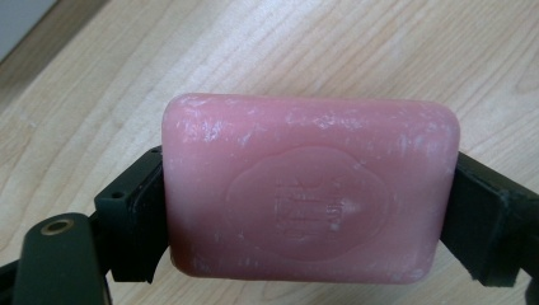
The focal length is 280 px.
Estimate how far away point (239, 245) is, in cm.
7.7
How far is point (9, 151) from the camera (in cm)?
12.8
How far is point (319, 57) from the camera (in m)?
0.117
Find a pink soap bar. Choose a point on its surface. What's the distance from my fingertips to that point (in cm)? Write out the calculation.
Where the fingertips would meet: at (293, 170), depth ≈ 11.4 cm
Pink soap bar: at (308, 181), depth ≈ 7.1 cm
Ahead = object depth - fingertip depth = 7.1 - 11.4 = -4.3 cm
Right of the fingertips ≈ 0.0 cm
Down from the fingertips ≈ 0.0 cm
Straight-line distance = √(ahead² + right² + down²) = √((-4.3)² + 0.0² + 0.0²) = 4.3 cm
